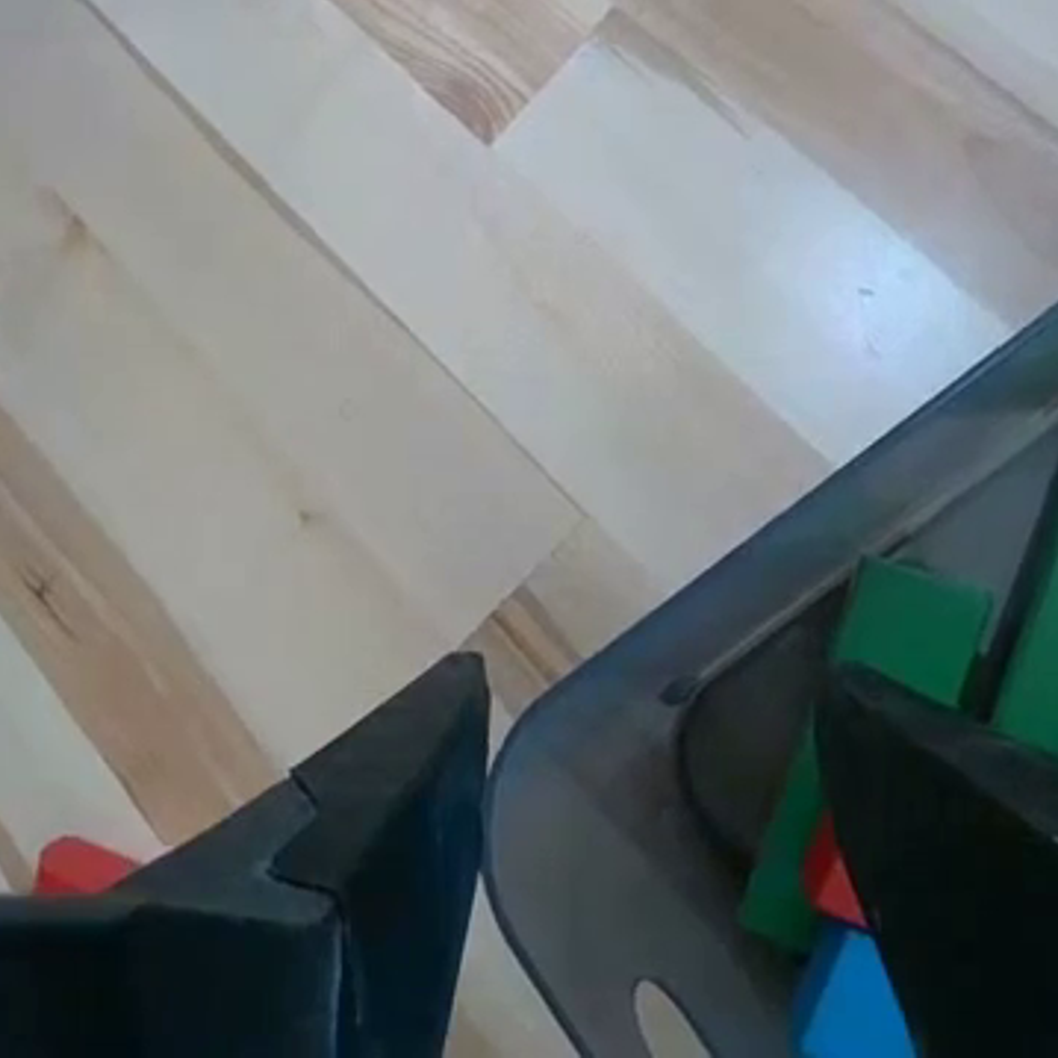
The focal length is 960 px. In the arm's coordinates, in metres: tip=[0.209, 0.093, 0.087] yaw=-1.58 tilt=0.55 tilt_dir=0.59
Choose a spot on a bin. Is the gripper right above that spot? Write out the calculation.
Bin: pixel (935, 499)
Where the gripper would land: (765, 662)
Error right in the picture ≈ 0.035 m
Error up in the picture ≈ 0.032 m
Picture right, in the arm's axes = (cos(yaw), sin(yaw)) = (cos(-1.58), sin(-1.58)) = (-0.009, -1.000)
Picture up, in the arm's axes = (-sin(yaw), cos(yaw)) = (1.000, -0.009)
Move = error right × picture right + error up × picture up = 0.035 × (-0.009, -1.000) + 0.032 × (1.000, -0.009) = (0.032, -0.035) m
Goal = tip + move = (0.209, 0.093) + (0.032, -0.035) = (0.241, 0.058) m
Length of the move = √(0.032² + (-0.035)²) = 0.047 m
Lined up (within 0.02 m)? 0.047 ≥ 0.02, so no
